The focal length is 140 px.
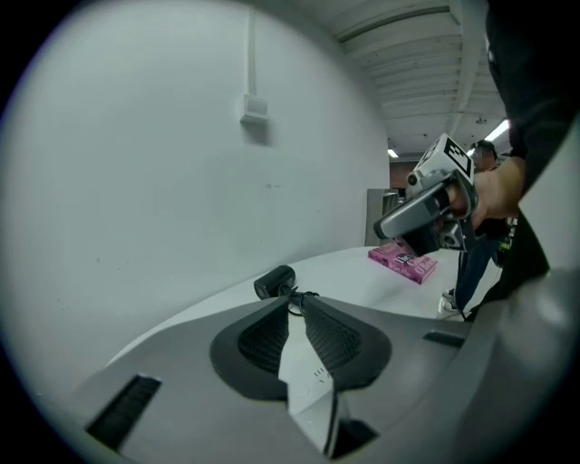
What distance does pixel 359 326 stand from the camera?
59mm

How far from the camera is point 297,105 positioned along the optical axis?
47.9 cm

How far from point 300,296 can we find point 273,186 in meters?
0.377

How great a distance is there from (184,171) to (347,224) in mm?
924

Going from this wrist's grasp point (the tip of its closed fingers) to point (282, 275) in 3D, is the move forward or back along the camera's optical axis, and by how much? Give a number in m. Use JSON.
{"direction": "forward", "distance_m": 0.270}

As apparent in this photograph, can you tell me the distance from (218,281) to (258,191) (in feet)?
1.076

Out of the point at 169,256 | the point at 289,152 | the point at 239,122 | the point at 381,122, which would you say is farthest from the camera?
the point at 381,122

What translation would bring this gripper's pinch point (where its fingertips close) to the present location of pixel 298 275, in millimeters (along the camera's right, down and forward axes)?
(16, 108, 366)

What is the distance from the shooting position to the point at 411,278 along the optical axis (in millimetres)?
356

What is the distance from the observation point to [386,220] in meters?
0.136

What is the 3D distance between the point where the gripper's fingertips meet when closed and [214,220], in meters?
0.359

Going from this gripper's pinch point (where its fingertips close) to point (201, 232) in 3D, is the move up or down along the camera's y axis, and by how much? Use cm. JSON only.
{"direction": "up", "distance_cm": 5.0}

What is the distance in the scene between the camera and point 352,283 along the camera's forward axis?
1.322 feet

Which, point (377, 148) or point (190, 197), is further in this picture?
point (377, 148)

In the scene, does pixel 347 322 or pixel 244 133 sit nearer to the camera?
pixel 347 322

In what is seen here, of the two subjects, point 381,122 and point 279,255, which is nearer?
point 279,255

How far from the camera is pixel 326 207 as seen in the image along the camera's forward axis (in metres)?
0.723

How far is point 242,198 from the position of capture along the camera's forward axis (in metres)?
0.415

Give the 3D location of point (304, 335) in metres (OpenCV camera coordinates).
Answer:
(0.028, 0.224, 0.250)

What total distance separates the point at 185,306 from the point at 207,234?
0.805ft

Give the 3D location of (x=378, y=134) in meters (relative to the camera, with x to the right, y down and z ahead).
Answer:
(0.987, -1.106, 1.213)

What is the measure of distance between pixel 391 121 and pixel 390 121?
0.045 m

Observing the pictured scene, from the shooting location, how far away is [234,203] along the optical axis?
0.401 meters

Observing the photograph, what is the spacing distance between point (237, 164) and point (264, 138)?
0.470 ft

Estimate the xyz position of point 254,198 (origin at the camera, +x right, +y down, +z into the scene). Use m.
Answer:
(-0.126, -0.109, 0.443)

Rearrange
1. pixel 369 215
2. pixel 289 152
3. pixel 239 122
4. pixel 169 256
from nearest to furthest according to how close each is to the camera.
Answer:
pixel 169 256, pixel 239 122, pixel 289 152, pixel 369 215

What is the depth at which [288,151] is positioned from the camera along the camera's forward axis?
49.8cm
